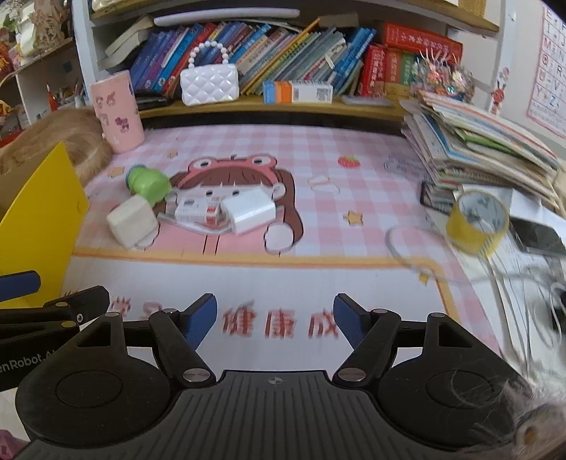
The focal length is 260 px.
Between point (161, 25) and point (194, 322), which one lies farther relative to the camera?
point (161, 25)

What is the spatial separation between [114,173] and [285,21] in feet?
1.539

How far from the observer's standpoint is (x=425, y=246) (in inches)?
11.00

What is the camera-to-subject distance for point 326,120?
0.532 meters

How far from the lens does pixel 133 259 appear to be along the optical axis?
27.1cm

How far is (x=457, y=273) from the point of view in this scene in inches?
9.82

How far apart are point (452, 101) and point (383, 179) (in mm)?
213

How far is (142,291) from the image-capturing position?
242 mm

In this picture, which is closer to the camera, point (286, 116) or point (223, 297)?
point (223, 297)

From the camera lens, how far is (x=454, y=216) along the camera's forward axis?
0.904 feet

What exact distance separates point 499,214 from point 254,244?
0.331 m

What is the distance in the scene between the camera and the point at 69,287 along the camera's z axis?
0.239 meters

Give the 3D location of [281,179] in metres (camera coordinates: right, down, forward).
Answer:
(0.012, -0.080, 0.373)

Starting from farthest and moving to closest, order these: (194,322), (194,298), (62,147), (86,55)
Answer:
(86,55) > (62,147) > (194,298) > (194,322)

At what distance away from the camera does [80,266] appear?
10.24 inches

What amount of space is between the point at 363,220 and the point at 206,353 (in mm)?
231

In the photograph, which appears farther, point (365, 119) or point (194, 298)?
point (365, 119)

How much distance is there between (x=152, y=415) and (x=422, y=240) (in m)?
0.324

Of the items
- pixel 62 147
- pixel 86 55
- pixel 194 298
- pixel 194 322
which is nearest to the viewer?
pixel 194 322

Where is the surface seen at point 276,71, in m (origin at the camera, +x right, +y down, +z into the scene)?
(0.007, -0.362, 0.507)

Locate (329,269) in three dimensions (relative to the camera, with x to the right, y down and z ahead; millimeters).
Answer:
(57, 35, 261)

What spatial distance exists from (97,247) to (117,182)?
0.153m

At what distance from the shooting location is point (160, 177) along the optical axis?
1.059 feet
